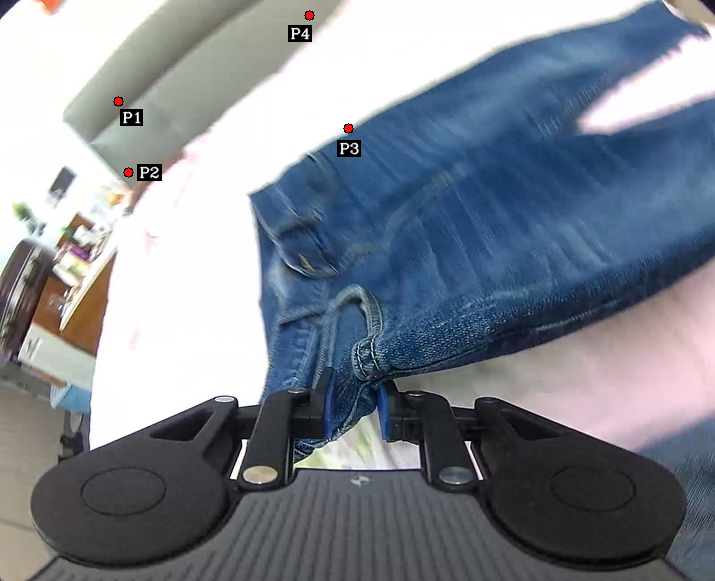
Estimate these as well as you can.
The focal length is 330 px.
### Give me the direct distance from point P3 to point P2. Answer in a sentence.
The vector from point P3 to point P2 has a length of 97.0 cm.

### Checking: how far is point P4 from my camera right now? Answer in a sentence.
The camera is separated from point P4 by 68.2 cm.

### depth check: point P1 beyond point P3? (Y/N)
Y

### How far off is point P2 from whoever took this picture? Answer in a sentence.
The camera is separated from point P2 by 90.0 cm.

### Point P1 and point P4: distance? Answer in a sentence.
The vector from point P1 to point P4 has a length of 68.7 cm.

